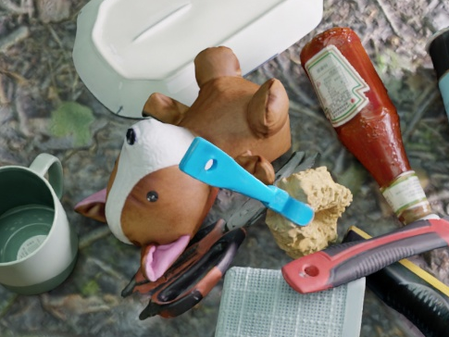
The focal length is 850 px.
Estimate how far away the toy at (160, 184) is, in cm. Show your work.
Edges: (108, 227), (280, 82)
Actual size parallel to the image plane ≈ 19.3 cm
Size in the image = sqrt((280 - 108)^2 + (227 - 82)^2) = 225 px
Depth = focal length * actual size / size in the image = 850 * 19.3 / 225 = 72.9 cm
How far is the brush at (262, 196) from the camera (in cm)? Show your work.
Edges: (180, 163), (341, 214)
Actual size parallel to the image plane ≈ 13.1 cm
Size in the image = sqrt((341 - 180)^2 + (214 - 163)^2) = 169 px
Depth = focal length * actual size / size in the image = 850 * 13.1 / 169 = 65.9 cm
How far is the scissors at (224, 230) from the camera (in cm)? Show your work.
Edges: (139, 317), (314, 152)
Actual size parallel to the image plane ≈ 21.2 cm
Size in the image = sqrt((314 - 139)^2 + (317 - 152)^2) = 241 px
Depth = focal length * actual size / size in the image = 850 * 21.2 / 241 = 74.8 cm
